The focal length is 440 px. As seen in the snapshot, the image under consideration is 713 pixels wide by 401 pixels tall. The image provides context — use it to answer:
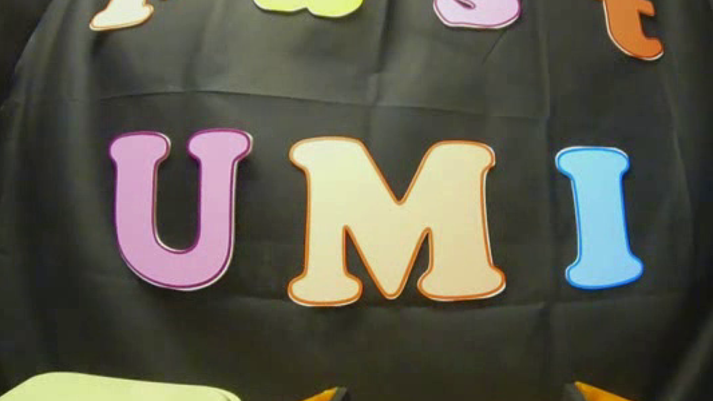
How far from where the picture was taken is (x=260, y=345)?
0.646 meters

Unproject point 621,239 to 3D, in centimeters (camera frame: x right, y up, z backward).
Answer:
(44.6, -7.9, -62.3)

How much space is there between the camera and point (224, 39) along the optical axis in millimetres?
722

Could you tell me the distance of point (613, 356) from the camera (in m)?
0.607

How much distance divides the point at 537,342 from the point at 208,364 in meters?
0.556

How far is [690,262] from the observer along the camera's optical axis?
1.926 feet

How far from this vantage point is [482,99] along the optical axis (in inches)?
27.88

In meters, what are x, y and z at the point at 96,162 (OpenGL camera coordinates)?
(-0.487, 0.075, -0.682)

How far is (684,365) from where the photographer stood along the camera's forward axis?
566 millimetres

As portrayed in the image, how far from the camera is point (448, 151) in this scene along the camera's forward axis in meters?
0.682

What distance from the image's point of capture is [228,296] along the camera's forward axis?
25.76 inches

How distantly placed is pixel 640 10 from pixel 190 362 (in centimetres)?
121.9

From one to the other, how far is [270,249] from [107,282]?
33.3cm

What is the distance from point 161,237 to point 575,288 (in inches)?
27.63

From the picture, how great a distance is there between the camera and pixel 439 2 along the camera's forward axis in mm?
751

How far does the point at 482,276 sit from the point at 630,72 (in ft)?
1.835

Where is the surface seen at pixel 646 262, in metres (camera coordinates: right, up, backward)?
(0.496, -0.127, -0.609)

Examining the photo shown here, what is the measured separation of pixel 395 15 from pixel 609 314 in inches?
29.14
